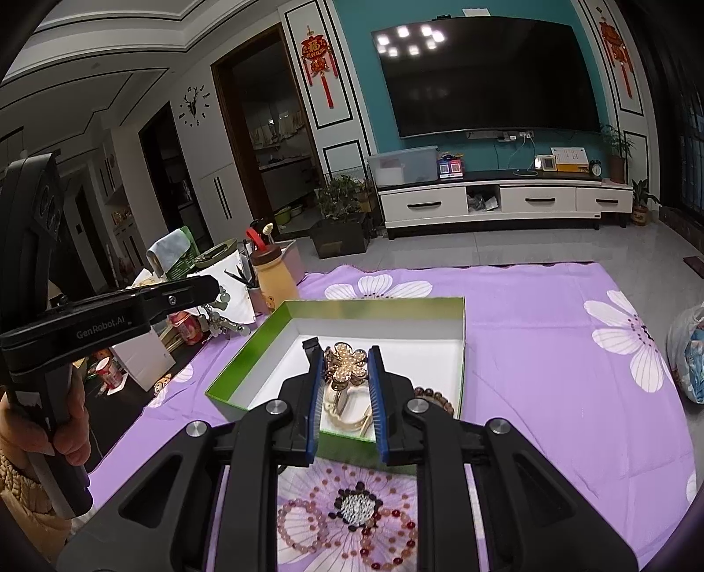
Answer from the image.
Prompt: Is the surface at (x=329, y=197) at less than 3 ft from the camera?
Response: no

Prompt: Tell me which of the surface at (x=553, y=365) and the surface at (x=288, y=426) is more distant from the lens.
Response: surface at (x=553, y=365)

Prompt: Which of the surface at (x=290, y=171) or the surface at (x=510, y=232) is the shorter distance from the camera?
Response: surface at (x=510, y=232)

